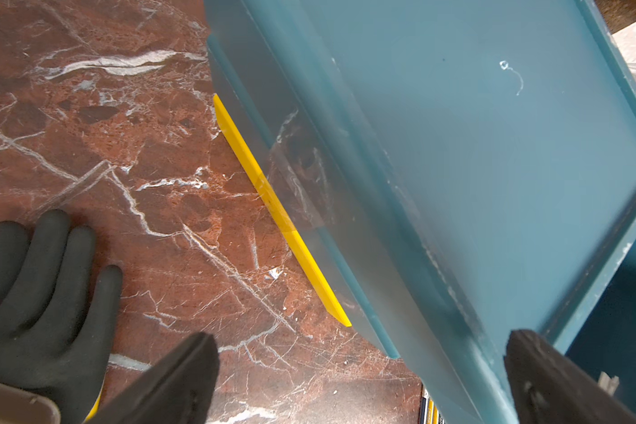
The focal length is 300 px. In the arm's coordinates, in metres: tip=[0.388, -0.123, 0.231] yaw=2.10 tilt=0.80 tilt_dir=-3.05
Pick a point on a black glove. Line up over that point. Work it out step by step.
Black glove: pixel (21, 337)
Spot straight below the gripper: (269, 285)
Gap right in the picture ~ -0.163 m
Gap up in the picture ~ -0.023 m
Picture right, in the arm's axes = (cos(yaw), sin(yaw)) = (cos(2.10), sin(2.10)) = (-0.505, 0.863)
Picture up, in the arm's axes = (-sin(yaw), cos(yaw)) = (-0.863, -0.505)
Move = gap right * picture right + gap up * picture up = -0.163 * (-0.505, 0.863) + (-0.023) * (-0.863, -0.505) = (0.102, -0.129) m
New position = tip + move = (0.388, -0.123) + (0.102, -0.129) = (0.490, -0.252) m
Length of the move = sqrt(0.102**2 + (-0.129)**2) = 0.164 m
Already lined up (within 0.02 m)? 0.164 >= 0.02, so no
